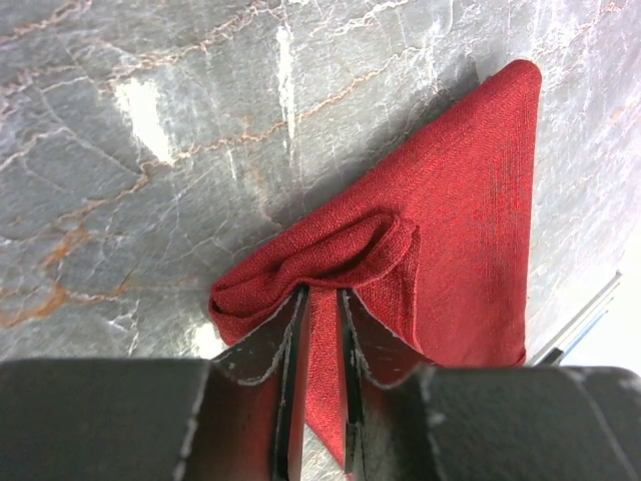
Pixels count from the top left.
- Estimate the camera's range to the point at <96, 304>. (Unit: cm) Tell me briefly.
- The estimated depth of the point at <96, 304> from the camera is 10.9 cm.
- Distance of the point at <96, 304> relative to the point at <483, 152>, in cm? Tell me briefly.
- The point at <483, 152> and the point at <96, 304> sit about 16.4 cm from each other.
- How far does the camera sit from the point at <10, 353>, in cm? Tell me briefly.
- In this image, the depth of the point at <10, 353> is roughly 10.0 cm.
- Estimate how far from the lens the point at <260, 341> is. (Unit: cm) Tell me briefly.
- The camera sees the point at <260, 341> at a depth of 9.1 cm.
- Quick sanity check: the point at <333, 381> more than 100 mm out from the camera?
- yes
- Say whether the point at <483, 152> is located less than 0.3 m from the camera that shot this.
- yes
